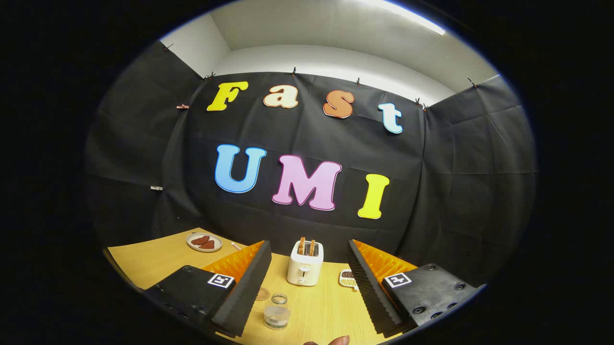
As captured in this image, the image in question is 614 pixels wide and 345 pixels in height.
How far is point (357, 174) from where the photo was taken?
831mm

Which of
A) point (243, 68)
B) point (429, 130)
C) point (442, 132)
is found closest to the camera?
point (442, 132)

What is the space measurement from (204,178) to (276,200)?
20.15 inches

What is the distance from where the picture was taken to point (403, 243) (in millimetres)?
793

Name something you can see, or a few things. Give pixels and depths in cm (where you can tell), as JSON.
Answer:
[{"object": "white toaster", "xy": [305, 266], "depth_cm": 44.9}, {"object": "round brown coaster", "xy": [262, 293]}, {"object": "small patterned dish", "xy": [348, 279], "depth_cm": 53.5}, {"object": "small clear glass cup", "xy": [277, 311]}, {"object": "wooden table", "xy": [154, 260]}]

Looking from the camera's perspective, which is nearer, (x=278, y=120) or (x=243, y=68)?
(x=278, y=120)

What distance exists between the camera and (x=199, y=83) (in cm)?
90.5

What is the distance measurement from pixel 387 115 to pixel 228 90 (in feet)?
3.840

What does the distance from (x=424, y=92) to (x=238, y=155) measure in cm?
165.6

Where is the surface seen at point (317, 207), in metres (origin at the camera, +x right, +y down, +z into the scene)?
(0.029, 0.170, 0.806)

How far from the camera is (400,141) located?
0.862 meters

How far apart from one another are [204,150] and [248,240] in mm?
706

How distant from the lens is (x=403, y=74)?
0.960m

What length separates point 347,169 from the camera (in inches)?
32.72

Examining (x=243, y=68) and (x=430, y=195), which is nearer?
(x=430, y=195)

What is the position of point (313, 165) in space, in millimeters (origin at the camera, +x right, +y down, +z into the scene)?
(9, -80, 828)

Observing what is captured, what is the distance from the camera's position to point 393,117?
0.877 metres

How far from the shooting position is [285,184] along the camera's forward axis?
2.666 feet
